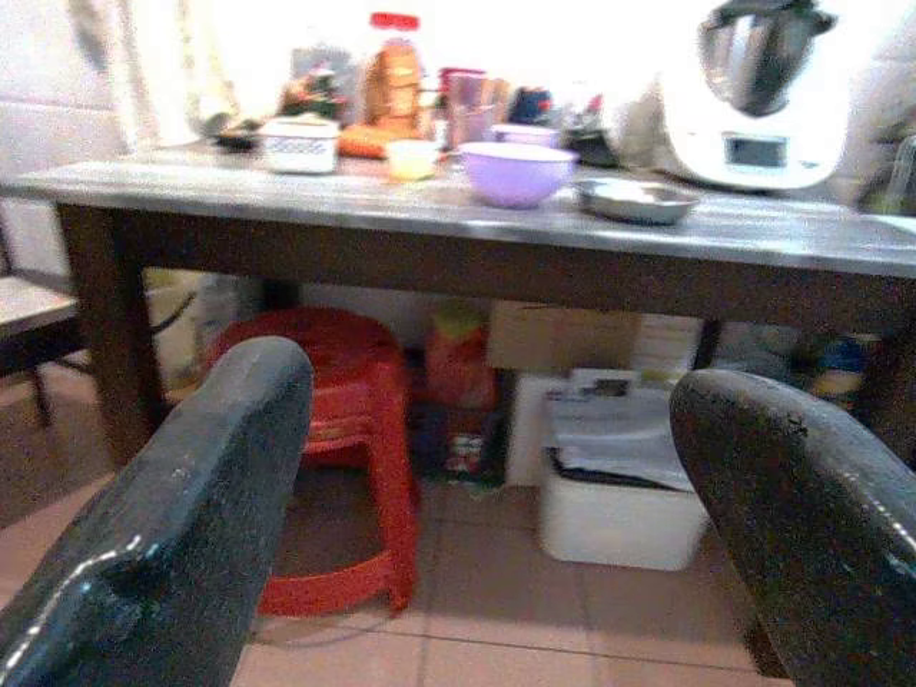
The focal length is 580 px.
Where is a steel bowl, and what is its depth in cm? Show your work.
Pixel: (619, 199)
Edges: (580, 195), (691, 207)
Size in pixels = √((691 − 580)² + (207 − 195)²) = 112 px
Actual size ≈ 12.7 cm
Depth = focal length × actual size / size in pixels = 580 × 12.7 / 112 = 65.8 cm
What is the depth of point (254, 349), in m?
0.09
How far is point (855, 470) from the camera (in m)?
0.07
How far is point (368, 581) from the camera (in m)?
0.93
